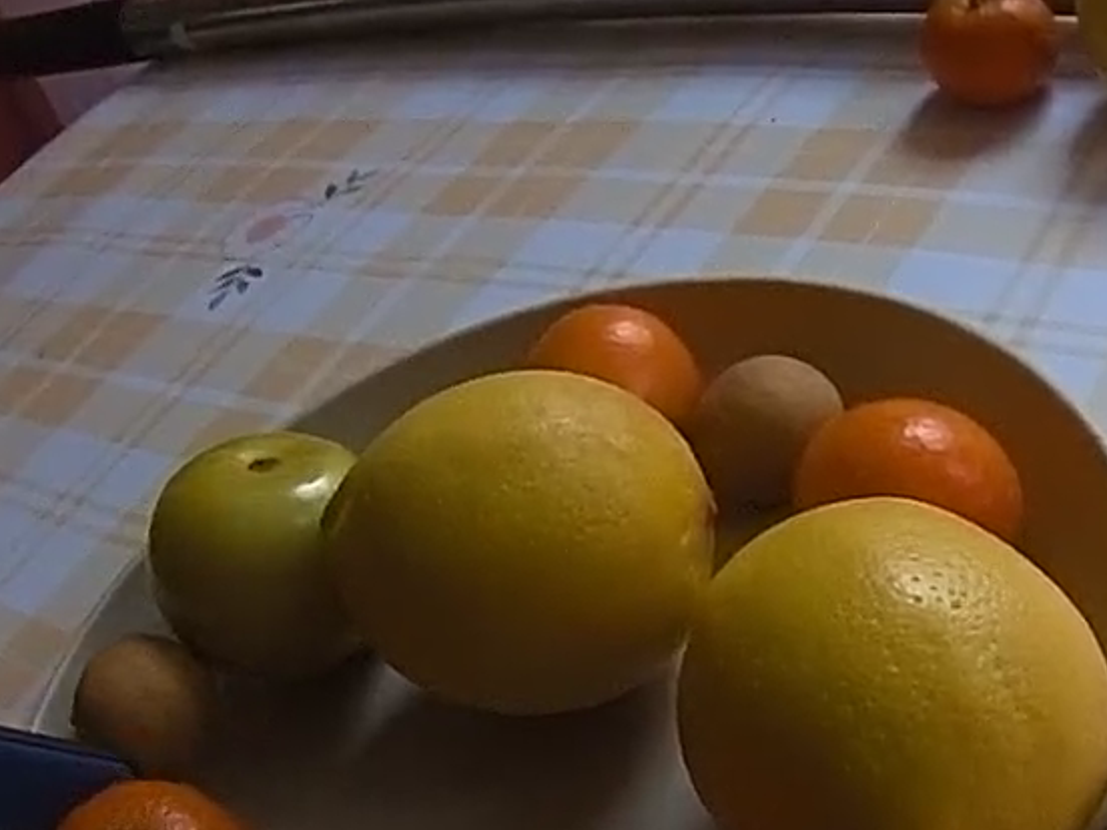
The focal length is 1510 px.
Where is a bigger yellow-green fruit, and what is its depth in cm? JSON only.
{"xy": [516, 544], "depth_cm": 22.6}
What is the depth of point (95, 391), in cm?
39.6
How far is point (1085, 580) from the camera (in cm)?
22.4
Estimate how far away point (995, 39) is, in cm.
35.5
